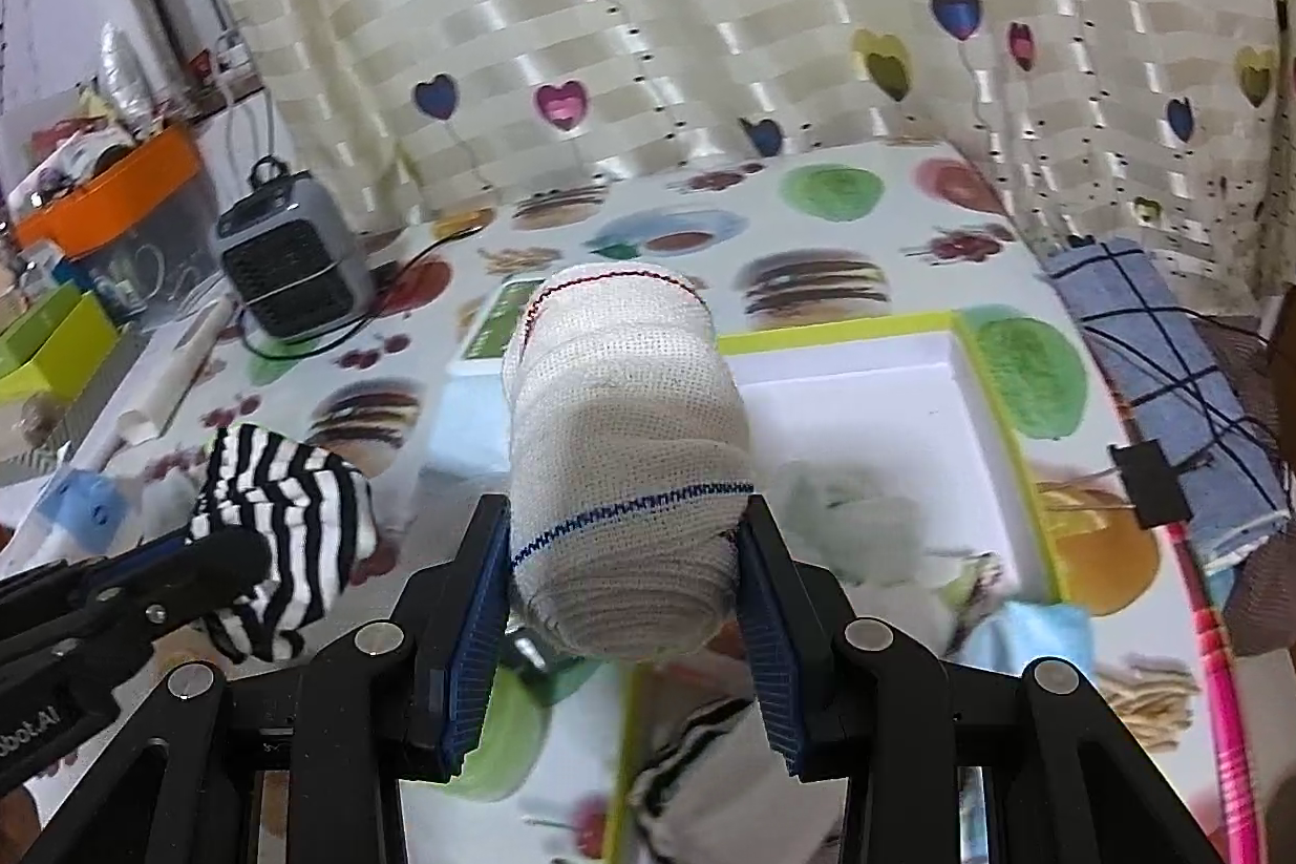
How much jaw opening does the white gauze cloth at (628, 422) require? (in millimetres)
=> 42 mm.
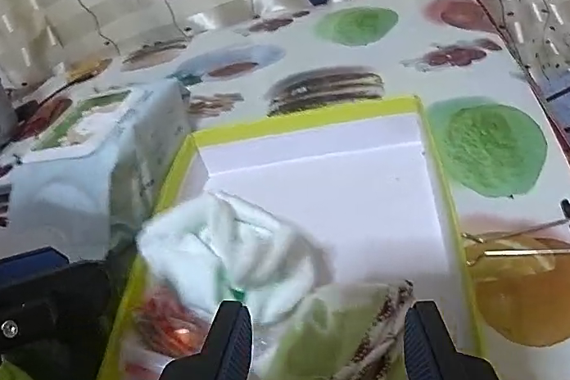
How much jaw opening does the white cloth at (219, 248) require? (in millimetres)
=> 65 mm.
